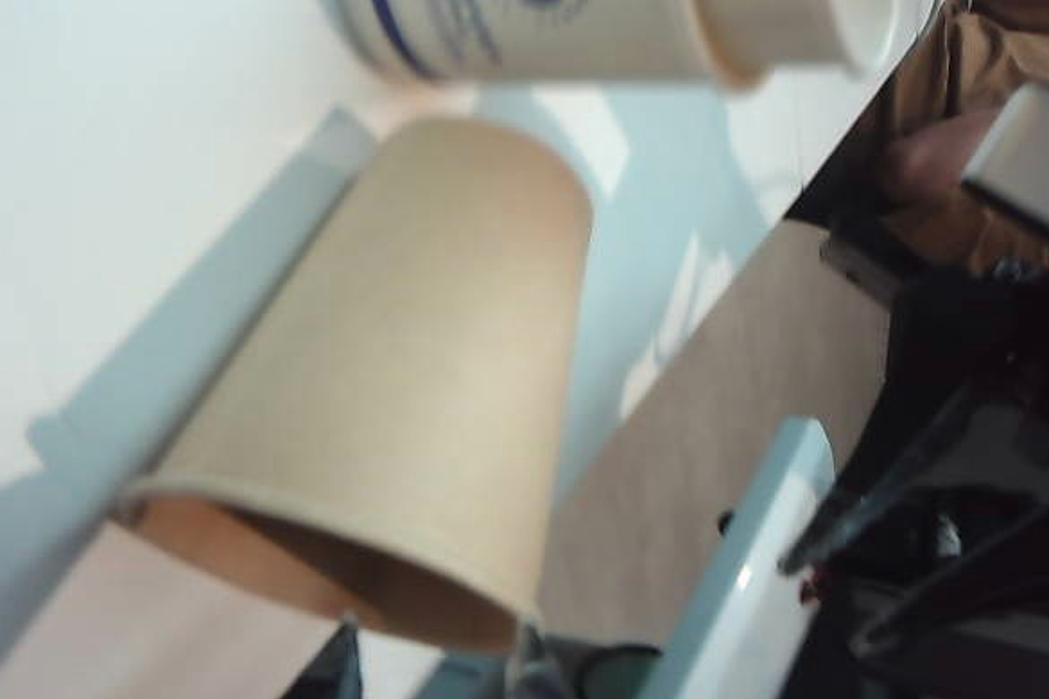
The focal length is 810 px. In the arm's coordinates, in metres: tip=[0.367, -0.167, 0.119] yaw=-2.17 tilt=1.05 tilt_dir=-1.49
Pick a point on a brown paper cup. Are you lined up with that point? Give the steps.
Brown paper cup: at (361, 470)
Going straight down, the gripper lands at: (74, 554)
Gap right in the picture ≈ 0.014 m
Gap up in the picture ≈ 0.019 m
Picture right, in the arm's axes = (cos(yaw), sin(yaw)) = (cos(-2.17), sin(-2.17)) = (-0.564, -0.826)
Picture up, in the arm's axes = (-sin(yaw), cos(yaw)) = (0.826, -0.564)
Move = gap right × picture right + gap up × picture up = 0.014 × (-0.564, -0.826) + 0.019 × (0.826, -0.564) = (0.008, -0.022) m
Target = tip + move = (0.367, -0.167) + (0.008, -0.022) = (0.375, -0.189) m
Length of the move = √(0.008² + (-0.022)²) = 0.023 m
Lined up (within 0.02 m)? 0.023 ≥ 0.02, so no
